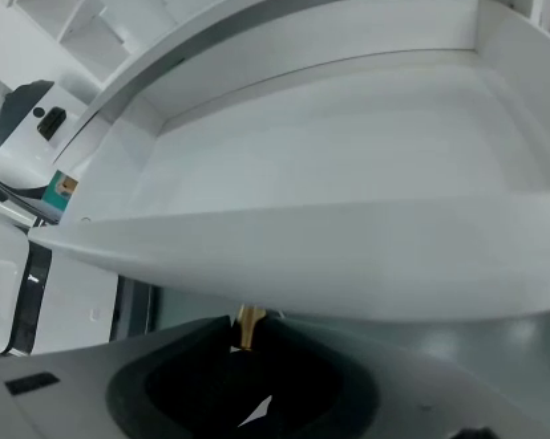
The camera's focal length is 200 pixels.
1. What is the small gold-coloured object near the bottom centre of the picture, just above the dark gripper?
A metal handle or knob.
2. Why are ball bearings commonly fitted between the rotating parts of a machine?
They reduce friction by allowing the parts to roll rather than slide against each other.
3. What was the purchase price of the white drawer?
Cannot be determined from the photo.
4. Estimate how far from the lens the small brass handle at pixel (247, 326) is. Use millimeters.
99
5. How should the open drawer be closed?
Push its front gently and evenly.
